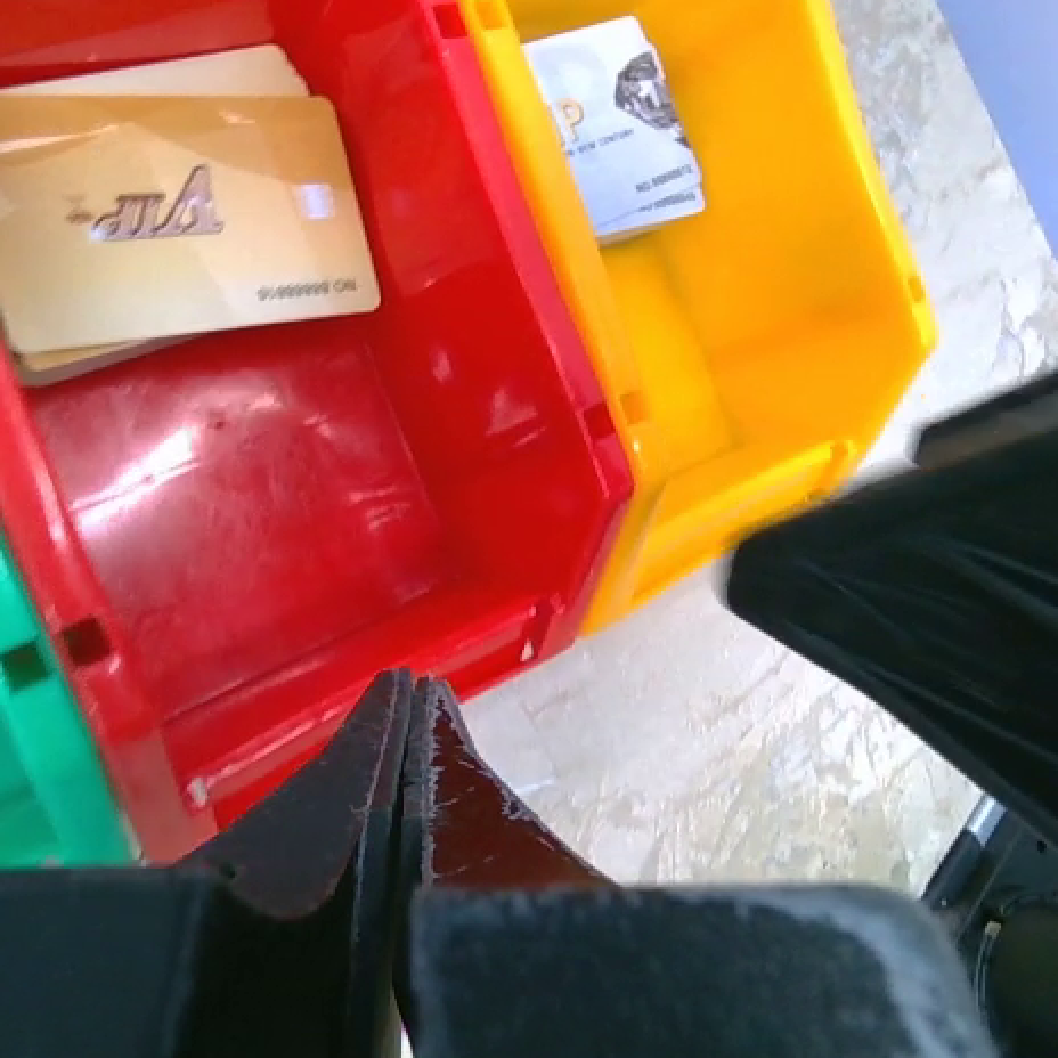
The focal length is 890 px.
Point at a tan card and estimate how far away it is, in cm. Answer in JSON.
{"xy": [135, 215], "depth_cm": 19.4}
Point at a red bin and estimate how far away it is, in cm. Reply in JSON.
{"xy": [261, 516], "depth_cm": 23.3}
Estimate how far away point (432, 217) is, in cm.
20.6
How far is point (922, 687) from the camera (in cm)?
11.6
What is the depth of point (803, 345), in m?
0.279
